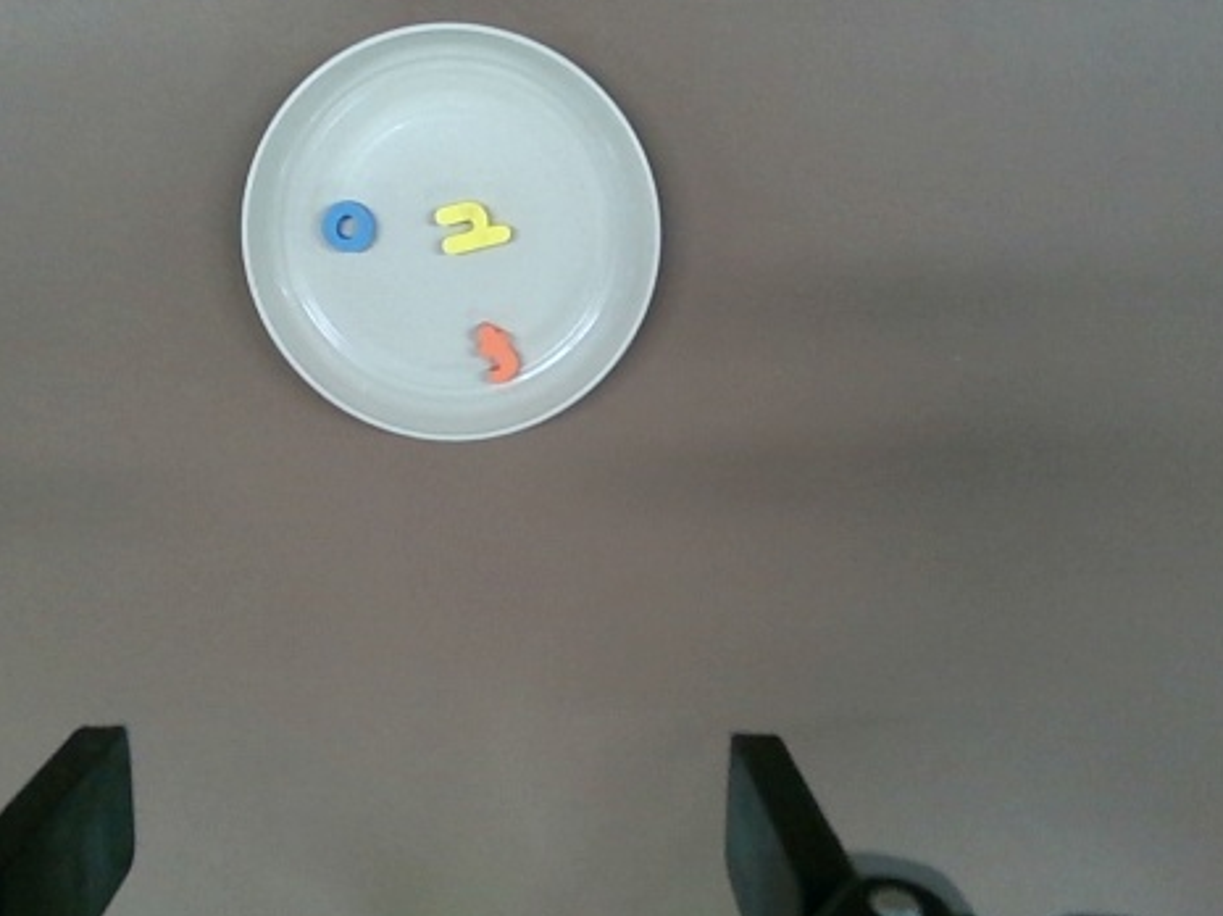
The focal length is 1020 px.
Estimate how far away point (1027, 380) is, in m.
0.529
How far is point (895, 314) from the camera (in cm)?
51.9
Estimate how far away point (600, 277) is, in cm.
50.3
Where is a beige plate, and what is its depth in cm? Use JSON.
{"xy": [451, 106], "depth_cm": 48.3}
